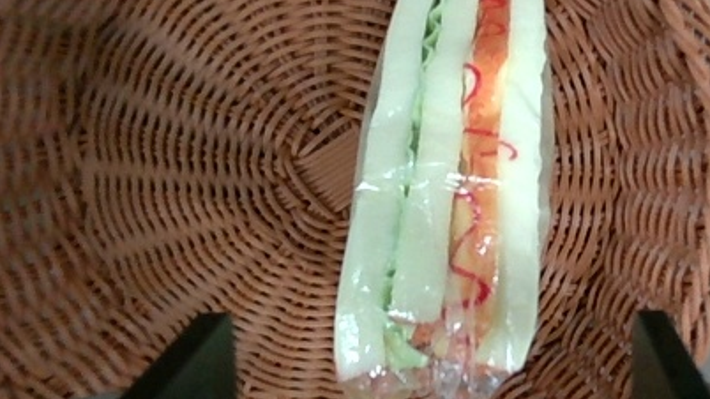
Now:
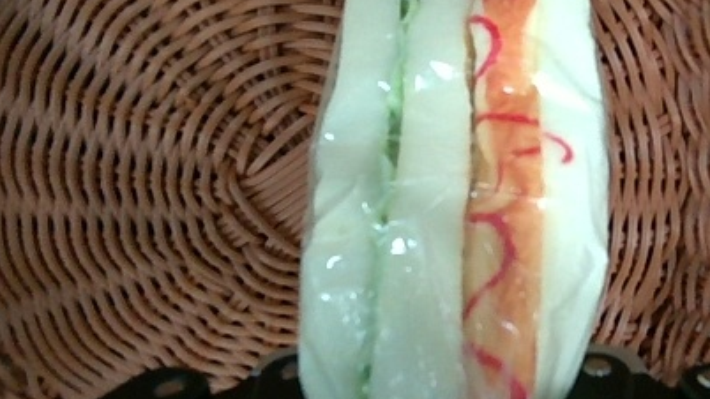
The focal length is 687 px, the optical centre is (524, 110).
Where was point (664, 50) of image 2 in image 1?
[606, 83]
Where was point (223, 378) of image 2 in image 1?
[269, 307]
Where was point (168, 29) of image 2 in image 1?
[249, 49]
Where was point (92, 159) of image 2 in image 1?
[187, 139]
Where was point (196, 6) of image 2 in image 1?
[271, 34]
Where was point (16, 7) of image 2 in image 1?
[140, 26]
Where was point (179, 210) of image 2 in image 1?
[247, 180]
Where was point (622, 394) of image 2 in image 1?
on the gripper
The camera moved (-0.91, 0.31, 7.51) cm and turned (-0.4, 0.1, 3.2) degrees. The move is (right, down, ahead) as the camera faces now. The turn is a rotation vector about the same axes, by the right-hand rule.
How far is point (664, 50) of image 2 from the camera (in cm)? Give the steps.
Match in image 1: (606, 83)
Lens distortion: small
With the camera's turn undone = (606, 83) rotated by (0.4, -0.1, -3.2) degrees = (603, 74)
Disparity in x = 603 − 664 = -61 px
Pixels from centre = 603 − 524 = 79 px
Depth = (focal length × move right − pixels from centre × move ahead) / disparity = (687 × (-0.91) − 79 × 7.51) / (-61) = (-625.17 − 593.29) / (-61) = -1218.46 / (-61) = 20.0 cm
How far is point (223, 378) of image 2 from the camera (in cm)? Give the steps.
Match in image 1: (269, 307)
Lens distortion: small
With the camera's turn undone = (269, 307) rotated by (0.4, -0.1, -3.2) degrees = (279, 316)
Disparity in y = 316 − 378 = -62 px
Pixels from centre = 316 − 110 = 206 px
Depth = (focal length × move down − pixels from centre × move ahead) / disparity = (687 × 0.31 − 206 × 7.51) / (-62) = (212.97 − 1547.06) / (-62) = -1334.09 / (-62) = 21.5 cm
